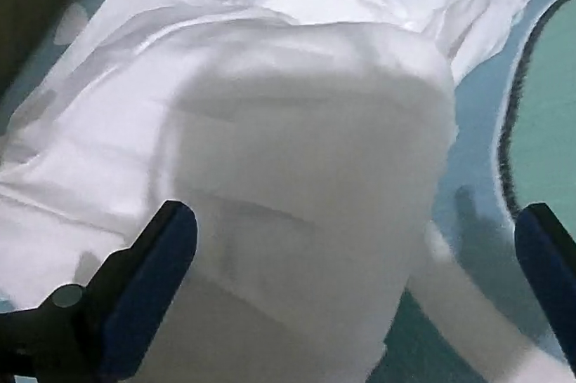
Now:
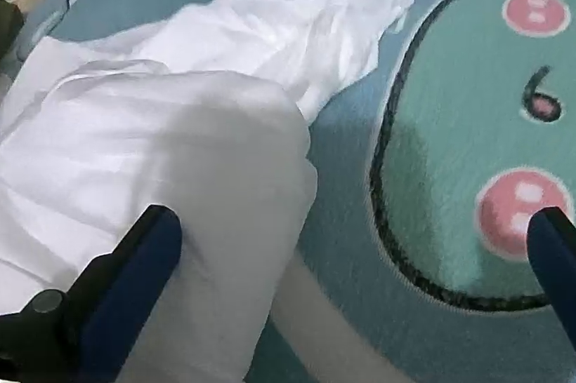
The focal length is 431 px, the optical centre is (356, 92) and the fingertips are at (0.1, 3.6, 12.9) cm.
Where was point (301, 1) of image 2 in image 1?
out of view
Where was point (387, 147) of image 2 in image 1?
[513, 128]
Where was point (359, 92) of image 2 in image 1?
[485, 74]
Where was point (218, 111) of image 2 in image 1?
[378, 66]
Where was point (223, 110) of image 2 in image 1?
[383, 65]
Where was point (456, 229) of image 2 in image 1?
[572, 209]
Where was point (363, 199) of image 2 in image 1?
[491, 173]
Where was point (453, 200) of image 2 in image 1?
[570, 183]
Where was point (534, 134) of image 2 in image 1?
out of view
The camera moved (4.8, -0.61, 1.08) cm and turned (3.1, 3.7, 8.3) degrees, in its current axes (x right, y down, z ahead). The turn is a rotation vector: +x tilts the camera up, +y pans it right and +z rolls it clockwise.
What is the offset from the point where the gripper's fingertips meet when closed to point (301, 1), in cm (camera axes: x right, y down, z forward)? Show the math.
In image 1: out of view, so can't triangulate
Estimated depth: about 22.3 cm
Right of the camera = (x - centre x) * depth / focal length = (301 - 356) * 22.3 / 431 = -2.8 cm
Down from the camera = (y - centre y) * depth / focal length = (1 - 92) * 22.3 / 431 = -4.7 cm
Offset = (right, down, depth) - fingertips = (-2.8, -4.7, 22.3) - (0.1, 3.6, 12.9) = (-2.9, -8.3, 9.4) cm
Would closing now pinch that exact spot? no
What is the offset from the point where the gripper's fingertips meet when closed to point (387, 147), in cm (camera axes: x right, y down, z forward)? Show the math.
In image 1: (513, 128)
Lens distortion: too large to triangulate
Estimated depth: about 17.7 cm
Right of the camera = (x - centre x) * depth / focal length = (387 - 356) * 17.7 / 431 = 1.3 cm
Down from the camera = (y - centre y) * depth / focal length = (147 - 92) * 17.7 / 431 = 2.3 cm
Offset = (right, down, depth) - fingertips = (1.3, 2.3, 17.7) - (0.1, 3.6, 12.9) = (1.2, -1.3, 4.8) cm
Would closing now pinch that exact spot? no
